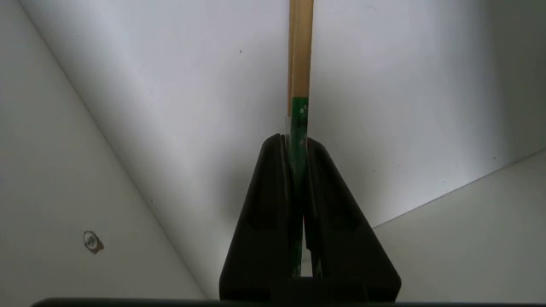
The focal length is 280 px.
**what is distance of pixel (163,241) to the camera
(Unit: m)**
Estimated at 0.180 m.

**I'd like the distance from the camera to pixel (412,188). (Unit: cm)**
The depth is 18.3 cm.

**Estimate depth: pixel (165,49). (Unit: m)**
It's about 0.155 m away.

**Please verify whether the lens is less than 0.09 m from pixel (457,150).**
no

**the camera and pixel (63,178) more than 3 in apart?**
yes

